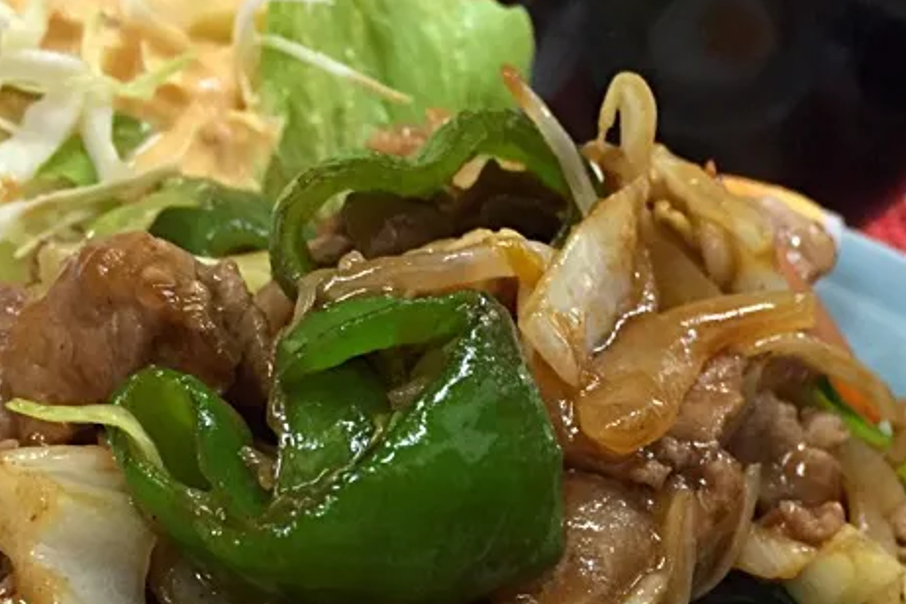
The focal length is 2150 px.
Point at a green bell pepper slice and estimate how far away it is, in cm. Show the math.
Pixel: (363, 461)
Endpoints: (124, 473), (559, 450)
Size in the image = √((559 - 124)² + (473 - 450)²) = 436 px
True size ≈ 4.8 cm
Depth = focal length × true size / size in the image = 2150 × 4.8 / 436 = 23.7 cm
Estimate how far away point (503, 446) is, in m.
0.232
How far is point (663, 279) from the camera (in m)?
0.283
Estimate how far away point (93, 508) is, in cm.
24.1
